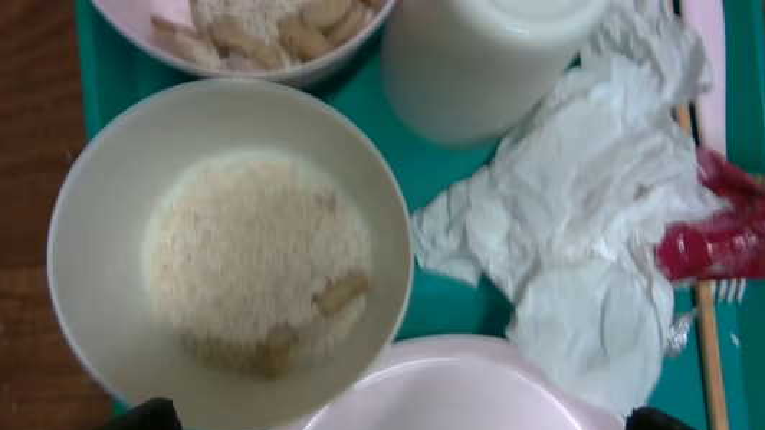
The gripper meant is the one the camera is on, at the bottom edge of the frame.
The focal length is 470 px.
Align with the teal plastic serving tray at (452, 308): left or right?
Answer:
right
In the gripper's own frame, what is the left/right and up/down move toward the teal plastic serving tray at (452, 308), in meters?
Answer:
right 0.022 m / down 0.042 m
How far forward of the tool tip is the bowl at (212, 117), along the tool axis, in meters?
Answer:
roughly 0.103 m
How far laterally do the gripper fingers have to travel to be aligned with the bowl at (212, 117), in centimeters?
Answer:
left 6.9 cm
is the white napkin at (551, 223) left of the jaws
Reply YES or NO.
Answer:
NO
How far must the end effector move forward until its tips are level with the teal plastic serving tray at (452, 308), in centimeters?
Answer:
roughly 11.2 cm
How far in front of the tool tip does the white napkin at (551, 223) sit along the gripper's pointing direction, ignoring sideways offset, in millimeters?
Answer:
roughly 103 mm
